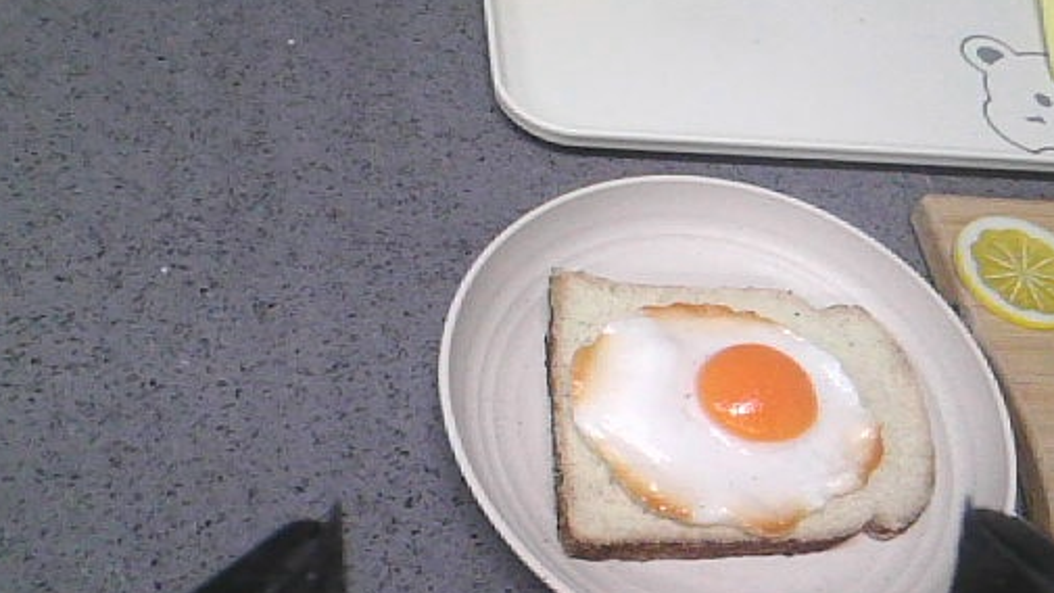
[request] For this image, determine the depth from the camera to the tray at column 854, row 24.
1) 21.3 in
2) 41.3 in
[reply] 1
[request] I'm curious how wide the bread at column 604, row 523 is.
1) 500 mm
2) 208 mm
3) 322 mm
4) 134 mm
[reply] 4
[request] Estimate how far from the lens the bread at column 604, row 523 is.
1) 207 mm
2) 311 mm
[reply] 2
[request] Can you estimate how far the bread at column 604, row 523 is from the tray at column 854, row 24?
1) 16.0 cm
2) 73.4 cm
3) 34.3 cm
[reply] 3
